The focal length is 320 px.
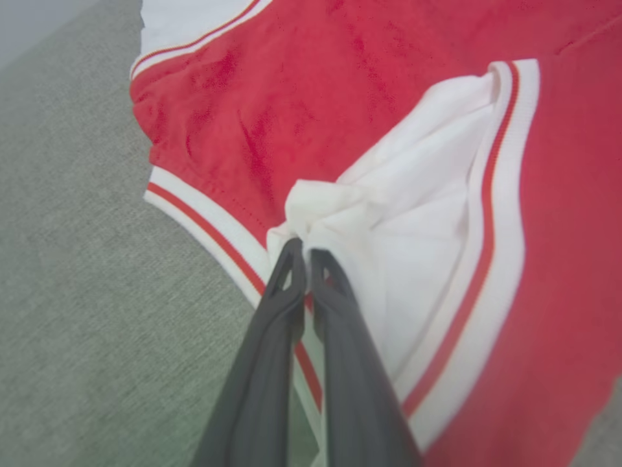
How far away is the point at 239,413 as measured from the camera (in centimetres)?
5.8

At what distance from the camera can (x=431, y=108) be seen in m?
0.128

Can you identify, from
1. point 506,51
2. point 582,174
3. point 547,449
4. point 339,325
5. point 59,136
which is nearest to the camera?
point 339,325

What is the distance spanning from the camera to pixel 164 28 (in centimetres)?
19.2

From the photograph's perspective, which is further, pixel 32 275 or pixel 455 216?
pixel 32 275

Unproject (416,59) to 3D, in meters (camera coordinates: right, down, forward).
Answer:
(0.052, -0.084, 0.148)

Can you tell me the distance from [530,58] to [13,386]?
0.268 m

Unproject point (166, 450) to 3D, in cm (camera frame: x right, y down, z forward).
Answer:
(-5.0, 7.6, 11.2)

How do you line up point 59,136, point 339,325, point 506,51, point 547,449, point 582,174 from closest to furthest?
point 339,325, point 547,449, point 582,174, point 506,51, point 59,136

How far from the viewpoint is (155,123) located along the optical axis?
6.14 inches

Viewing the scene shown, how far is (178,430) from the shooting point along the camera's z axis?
114mm

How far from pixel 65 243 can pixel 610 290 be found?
0.228m

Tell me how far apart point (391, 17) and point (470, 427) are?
18.7cm

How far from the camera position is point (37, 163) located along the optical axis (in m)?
0.177

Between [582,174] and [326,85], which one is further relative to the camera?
[326,85]

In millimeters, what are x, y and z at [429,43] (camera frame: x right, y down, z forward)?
(59, -94, 151)

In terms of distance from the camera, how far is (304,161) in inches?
5.47

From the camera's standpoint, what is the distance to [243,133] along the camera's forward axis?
145 mm

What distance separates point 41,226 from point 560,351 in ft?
0.754

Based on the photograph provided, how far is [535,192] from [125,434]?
0.178 metres

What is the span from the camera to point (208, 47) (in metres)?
0.171

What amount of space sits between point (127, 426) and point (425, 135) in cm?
15.7

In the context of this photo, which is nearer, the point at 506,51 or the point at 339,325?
the point at 339,325
